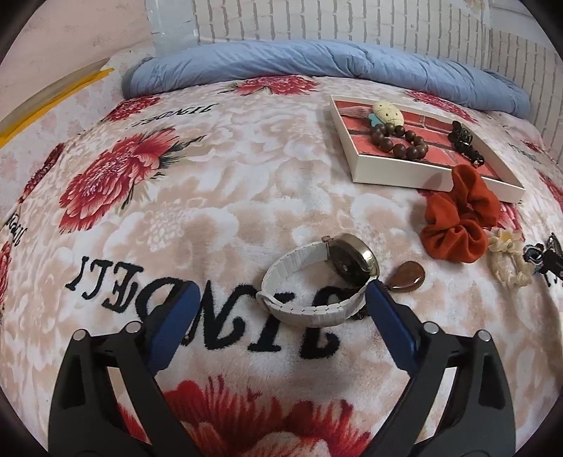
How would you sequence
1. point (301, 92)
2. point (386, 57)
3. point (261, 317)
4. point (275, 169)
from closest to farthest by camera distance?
point (261, 317), point (275, 169), point (301, 92), point (386, 57)

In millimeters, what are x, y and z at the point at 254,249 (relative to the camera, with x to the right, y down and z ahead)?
(-22, 20, 172)

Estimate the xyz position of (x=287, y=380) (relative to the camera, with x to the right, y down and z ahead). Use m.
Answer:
(0.004, 0.093, 0.105)

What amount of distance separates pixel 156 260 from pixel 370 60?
86.1cm

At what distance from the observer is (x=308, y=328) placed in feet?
0.425

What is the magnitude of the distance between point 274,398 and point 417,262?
0.500 feet

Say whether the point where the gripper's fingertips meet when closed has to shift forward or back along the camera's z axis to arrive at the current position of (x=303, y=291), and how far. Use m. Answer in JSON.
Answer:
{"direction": "forward", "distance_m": 0.019}

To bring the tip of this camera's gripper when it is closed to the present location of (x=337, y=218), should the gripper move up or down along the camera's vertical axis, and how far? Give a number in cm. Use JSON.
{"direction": "up", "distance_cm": 4.0}

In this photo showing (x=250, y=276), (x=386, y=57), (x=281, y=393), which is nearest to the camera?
(x=281, y=393)

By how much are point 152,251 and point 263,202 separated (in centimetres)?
11.5

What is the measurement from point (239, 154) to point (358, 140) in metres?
0.172

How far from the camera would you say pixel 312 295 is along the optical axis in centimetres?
14.7

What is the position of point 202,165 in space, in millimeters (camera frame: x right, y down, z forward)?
(-99, -74, 255)

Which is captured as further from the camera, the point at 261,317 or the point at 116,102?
the point at 116,102

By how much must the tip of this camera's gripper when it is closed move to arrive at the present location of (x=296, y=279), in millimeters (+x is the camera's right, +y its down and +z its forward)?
(11, 6, 25)

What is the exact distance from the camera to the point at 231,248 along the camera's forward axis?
6.81 inches

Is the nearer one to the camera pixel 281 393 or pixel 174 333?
pixel 174 333

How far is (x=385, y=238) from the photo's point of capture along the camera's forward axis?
175mm

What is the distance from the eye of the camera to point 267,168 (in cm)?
24.4

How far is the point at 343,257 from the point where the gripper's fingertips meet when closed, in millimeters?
44

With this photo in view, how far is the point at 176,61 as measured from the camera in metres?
0.600

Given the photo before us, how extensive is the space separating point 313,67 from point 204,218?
706 mm

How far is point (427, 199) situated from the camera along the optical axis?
0.686ft

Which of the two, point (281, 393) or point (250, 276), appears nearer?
point (281, 393)

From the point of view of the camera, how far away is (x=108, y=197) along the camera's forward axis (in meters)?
0.230

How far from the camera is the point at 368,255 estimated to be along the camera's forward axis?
0.125 m

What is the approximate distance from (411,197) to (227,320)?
21.8cm
